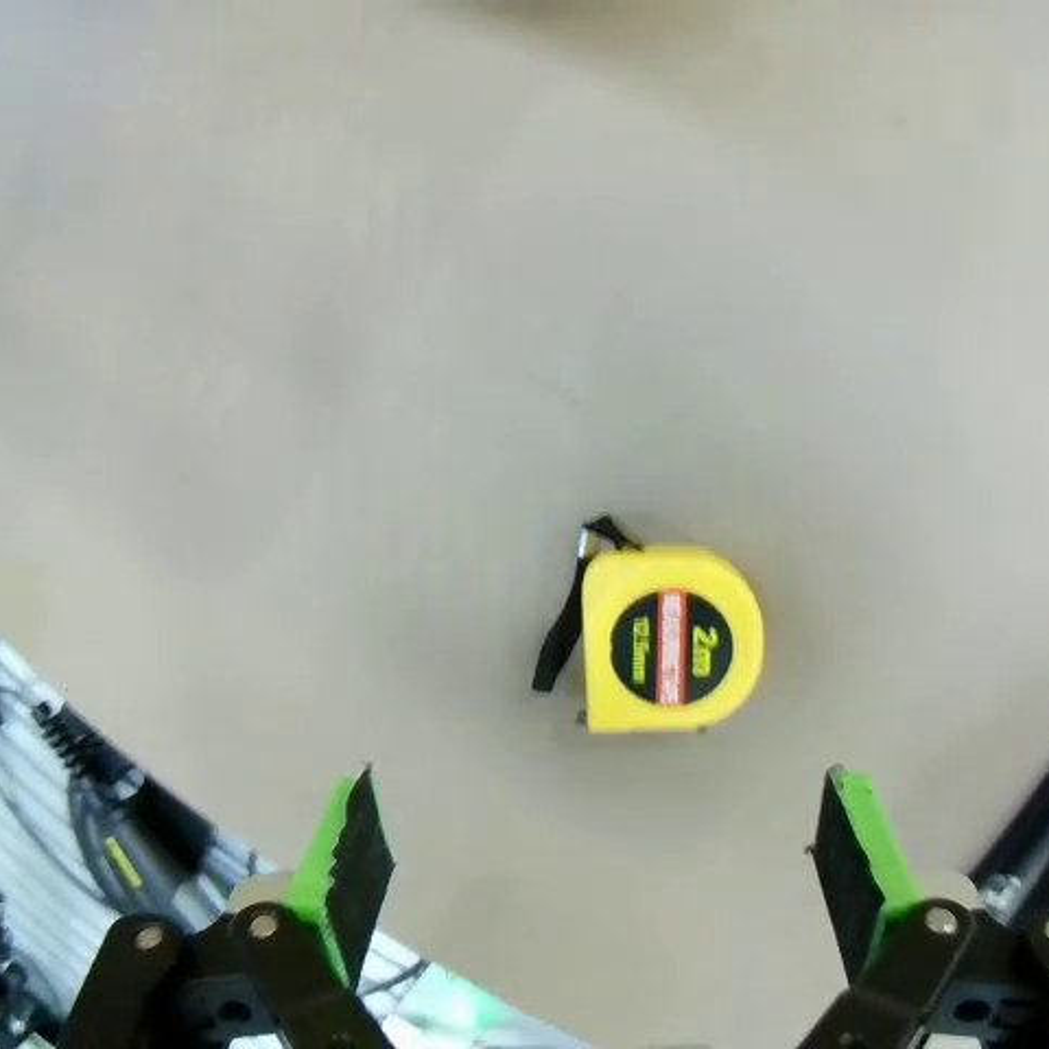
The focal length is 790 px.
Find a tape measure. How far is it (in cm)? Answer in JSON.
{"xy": [667, 617], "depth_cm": 24.5}
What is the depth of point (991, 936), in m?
0.09
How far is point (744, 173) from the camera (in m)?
0.24
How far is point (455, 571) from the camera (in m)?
0.27
